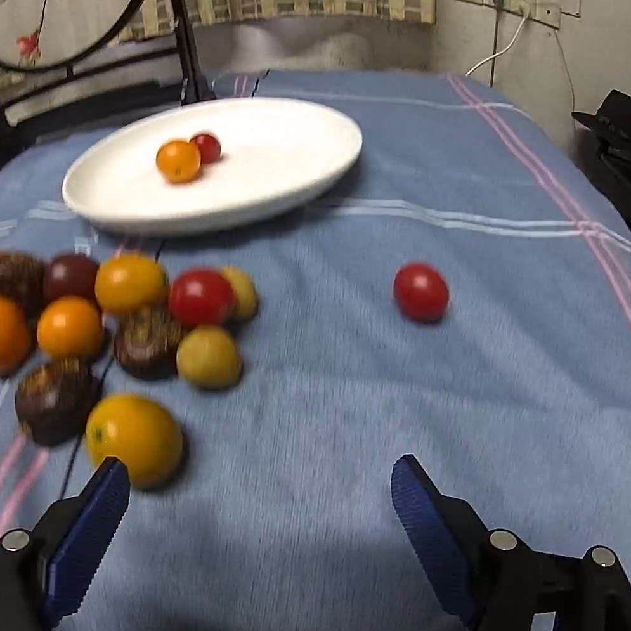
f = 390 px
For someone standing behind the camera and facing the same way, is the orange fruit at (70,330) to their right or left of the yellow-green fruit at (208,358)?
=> left
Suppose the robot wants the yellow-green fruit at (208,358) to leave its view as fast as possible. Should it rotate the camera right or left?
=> right
